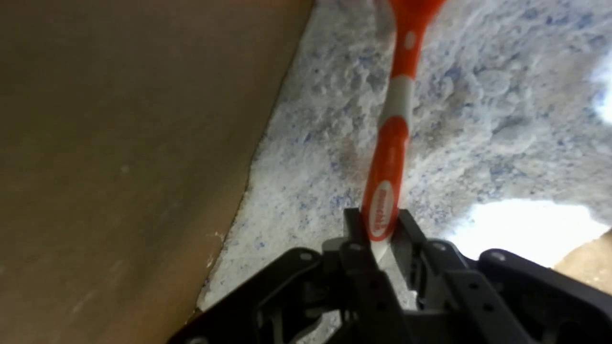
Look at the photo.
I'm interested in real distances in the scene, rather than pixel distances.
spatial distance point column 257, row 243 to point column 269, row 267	114 mm
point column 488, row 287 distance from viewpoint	91 mm
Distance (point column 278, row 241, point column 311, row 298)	95 mm
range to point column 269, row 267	106 mm
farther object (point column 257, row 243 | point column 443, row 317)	point column 257, row 243
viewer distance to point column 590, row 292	96 mm
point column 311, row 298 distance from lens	122 mm
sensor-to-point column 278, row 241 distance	216 mm
